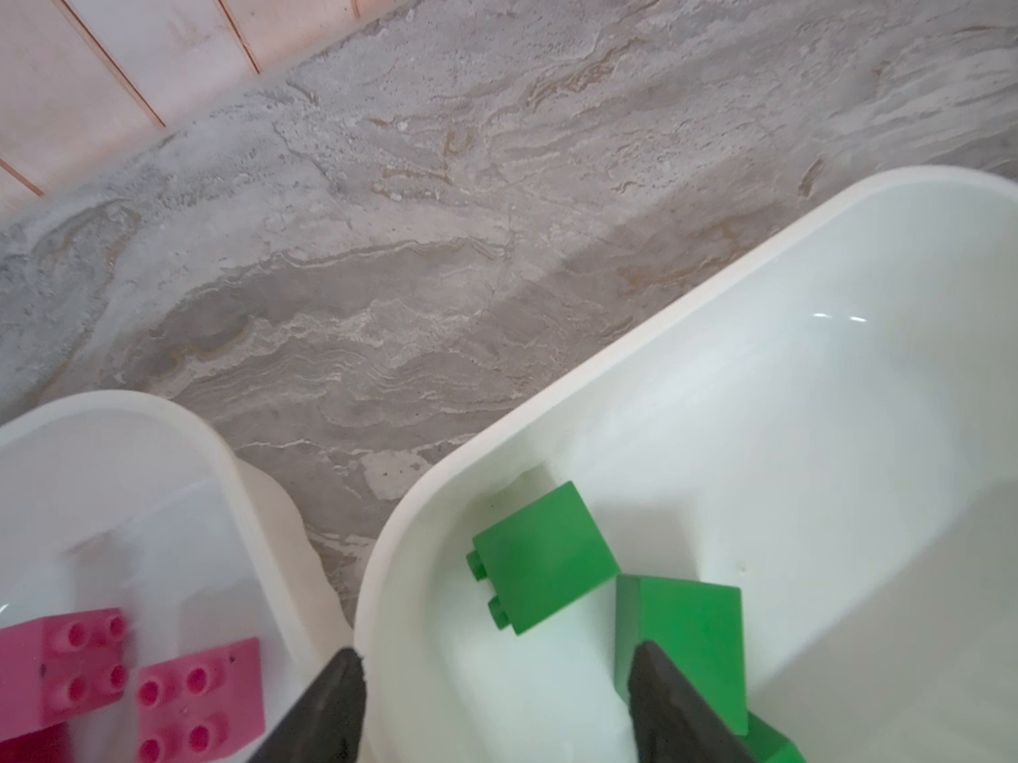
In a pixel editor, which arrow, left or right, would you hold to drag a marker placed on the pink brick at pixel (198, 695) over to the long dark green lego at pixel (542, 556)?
right
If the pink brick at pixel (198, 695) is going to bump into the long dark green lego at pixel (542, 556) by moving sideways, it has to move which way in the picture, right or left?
right
